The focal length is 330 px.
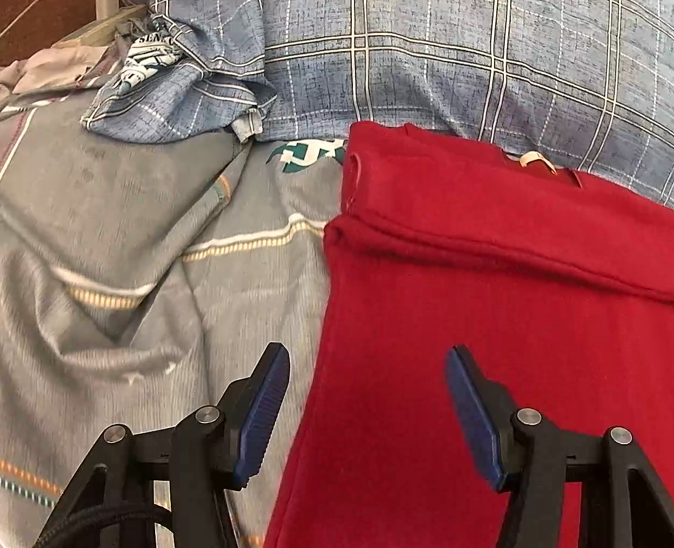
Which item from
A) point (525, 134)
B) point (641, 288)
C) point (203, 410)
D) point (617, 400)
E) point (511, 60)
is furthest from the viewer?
point (525, 134)

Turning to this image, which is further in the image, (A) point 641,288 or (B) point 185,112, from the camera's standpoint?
(B) point 185,112

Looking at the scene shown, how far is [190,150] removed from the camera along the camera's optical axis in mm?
272

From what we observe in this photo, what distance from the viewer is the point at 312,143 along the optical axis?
320mm

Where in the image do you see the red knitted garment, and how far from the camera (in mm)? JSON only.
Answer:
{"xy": [522, 308], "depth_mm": 180}

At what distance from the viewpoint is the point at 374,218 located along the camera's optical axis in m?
0.201

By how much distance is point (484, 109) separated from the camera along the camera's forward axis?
30.0 centimetres

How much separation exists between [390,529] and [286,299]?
0.142m

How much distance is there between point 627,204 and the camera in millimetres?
221

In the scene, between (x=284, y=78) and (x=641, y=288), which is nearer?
(x=641, y=288)

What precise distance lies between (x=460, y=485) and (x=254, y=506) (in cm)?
9.9

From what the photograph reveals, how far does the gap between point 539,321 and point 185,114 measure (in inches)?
13.25

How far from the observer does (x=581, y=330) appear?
0.546ft

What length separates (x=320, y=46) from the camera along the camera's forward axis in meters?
0.288

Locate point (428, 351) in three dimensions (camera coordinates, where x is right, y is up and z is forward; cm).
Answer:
(4.9, -4.2, 17.2)

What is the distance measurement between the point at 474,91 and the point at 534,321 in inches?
9.73

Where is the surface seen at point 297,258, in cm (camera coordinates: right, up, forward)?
(-2.6, 1.0, 22.3)

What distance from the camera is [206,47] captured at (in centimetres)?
27.7
